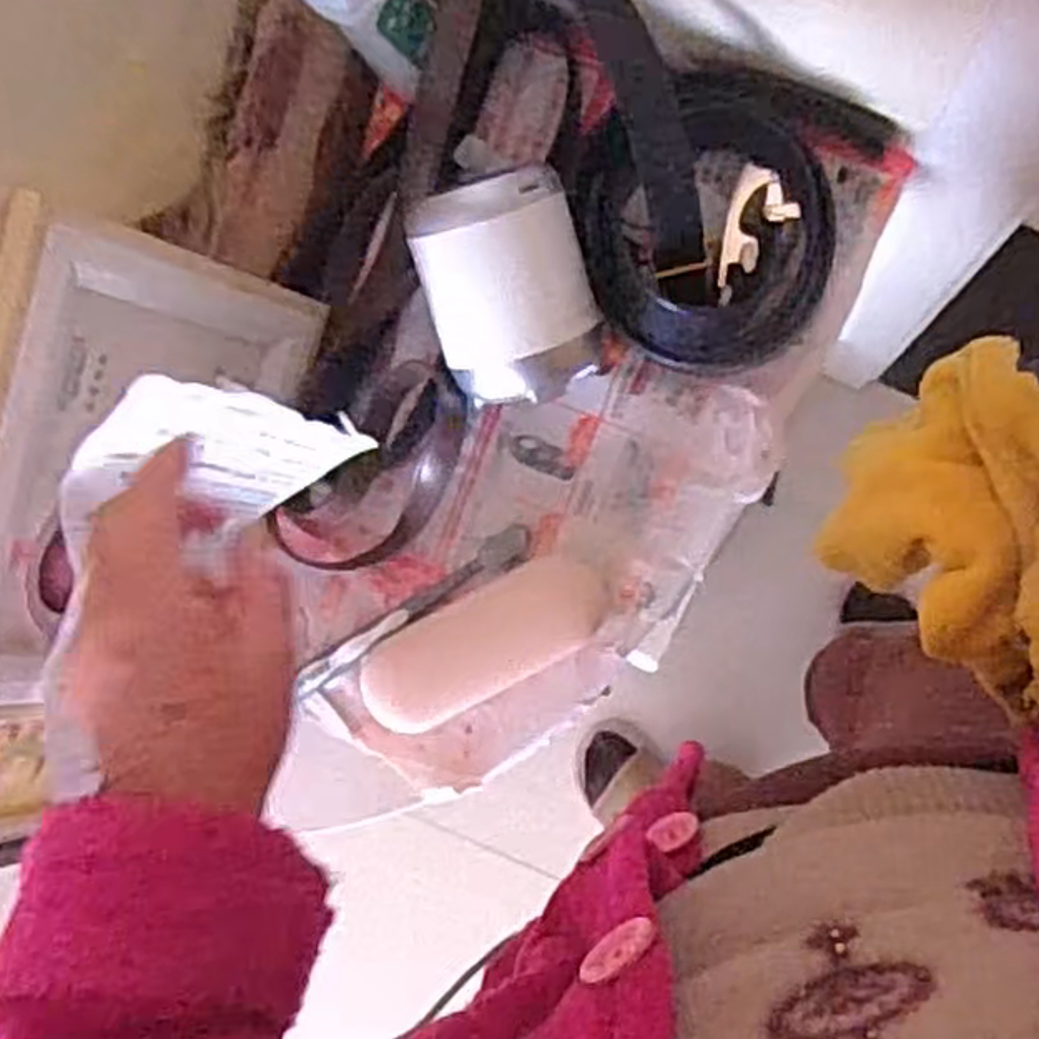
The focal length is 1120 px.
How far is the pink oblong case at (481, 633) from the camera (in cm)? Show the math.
Edge pixels: (364, 706), (602, 580)
Physical span: about 13.6 cm
Span in the image = sqrt((602 - 364)^2 + (706 - 580)^2) = 269 px
Distance from the camera = focal length * physical span / span in the image = 1120 * 13.6 / 269 = 56.6 cm
